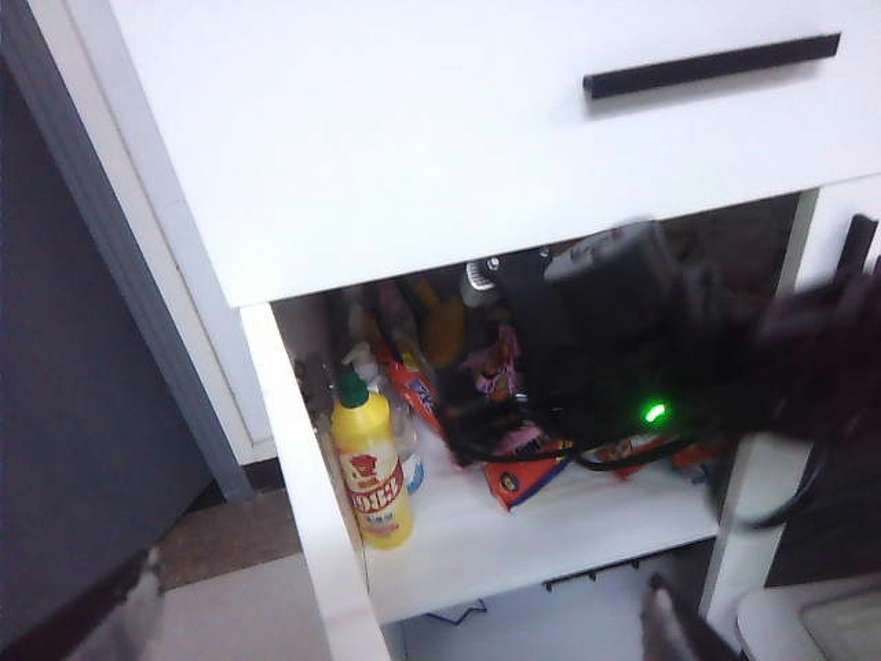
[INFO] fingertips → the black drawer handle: 34cm
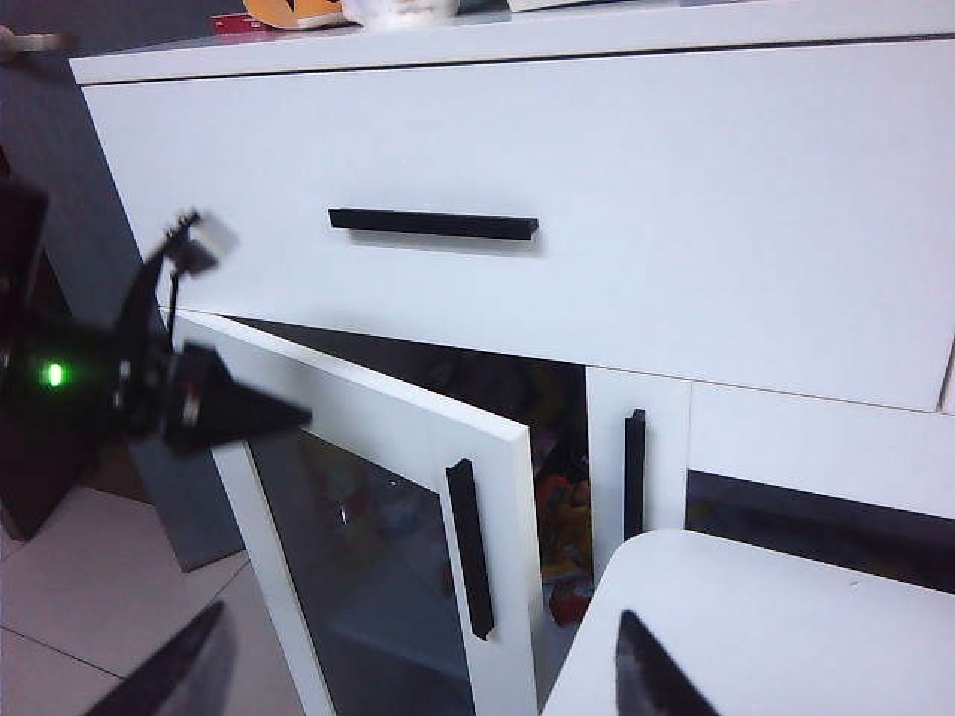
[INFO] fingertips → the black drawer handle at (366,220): 38cm
